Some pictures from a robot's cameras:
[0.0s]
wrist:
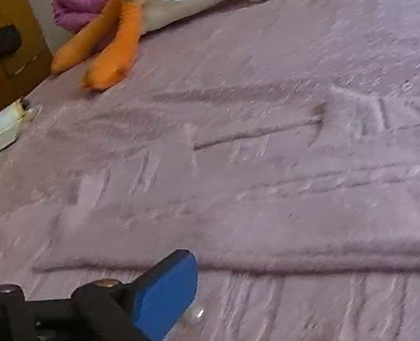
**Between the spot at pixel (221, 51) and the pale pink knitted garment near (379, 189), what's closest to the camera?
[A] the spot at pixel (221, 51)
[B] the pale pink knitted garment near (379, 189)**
[B] the pale pink knitted garment near (379, 189)

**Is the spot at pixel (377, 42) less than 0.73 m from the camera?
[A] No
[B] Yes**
[B] Yes

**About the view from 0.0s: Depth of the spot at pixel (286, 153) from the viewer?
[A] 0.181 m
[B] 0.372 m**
[B] 0.372 m

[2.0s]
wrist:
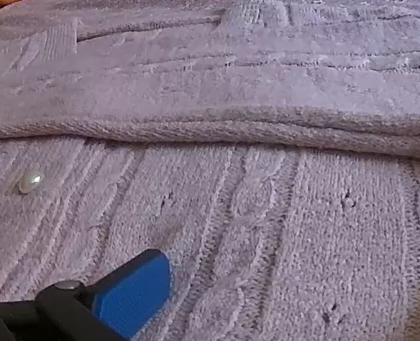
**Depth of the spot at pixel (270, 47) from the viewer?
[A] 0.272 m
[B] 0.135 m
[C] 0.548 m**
[A] 0.272 m

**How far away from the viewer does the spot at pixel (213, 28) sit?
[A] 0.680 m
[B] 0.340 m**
[B] 0.340 m

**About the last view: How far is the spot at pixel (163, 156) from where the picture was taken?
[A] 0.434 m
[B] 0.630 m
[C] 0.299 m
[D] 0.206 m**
[D] 0.206 m

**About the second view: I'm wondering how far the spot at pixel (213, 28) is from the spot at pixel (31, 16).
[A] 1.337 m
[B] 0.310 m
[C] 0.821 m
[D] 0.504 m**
[B] 0.310 m

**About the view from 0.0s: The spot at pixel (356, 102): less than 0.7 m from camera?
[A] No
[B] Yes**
[B] Yes

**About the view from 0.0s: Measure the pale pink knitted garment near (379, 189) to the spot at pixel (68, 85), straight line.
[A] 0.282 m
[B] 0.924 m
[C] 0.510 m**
[B] 0.924 m

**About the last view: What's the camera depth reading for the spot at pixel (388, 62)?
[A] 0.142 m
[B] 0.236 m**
[B] 0.236 m

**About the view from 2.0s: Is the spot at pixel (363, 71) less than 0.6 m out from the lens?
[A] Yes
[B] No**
[A] Yes

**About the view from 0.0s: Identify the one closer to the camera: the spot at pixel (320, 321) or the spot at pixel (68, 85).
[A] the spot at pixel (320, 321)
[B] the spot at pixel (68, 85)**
[A] the spot at pixel (320, 321)

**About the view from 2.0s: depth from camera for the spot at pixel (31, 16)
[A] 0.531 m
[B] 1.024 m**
[A] 0.531 m

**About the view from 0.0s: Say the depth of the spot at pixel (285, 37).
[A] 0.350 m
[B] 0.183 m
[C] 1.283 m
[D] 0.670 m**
[D] 0.670 m

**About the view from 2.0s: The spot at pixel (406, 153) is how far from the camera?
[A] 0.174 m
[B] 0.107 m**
[A] 0.174 m

